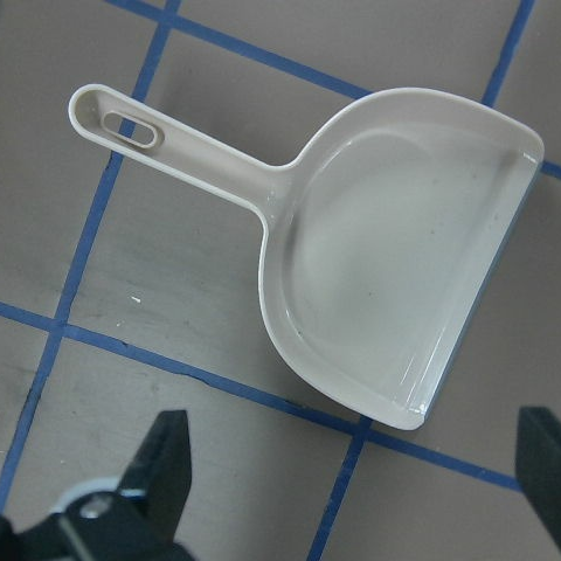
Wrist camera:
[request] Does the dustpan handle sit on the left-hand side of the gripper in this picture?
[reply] yep
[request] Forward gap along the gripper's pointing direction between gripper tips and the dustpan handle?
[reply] 18.4 cm
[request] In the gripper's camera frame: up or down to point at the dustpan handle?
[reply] up
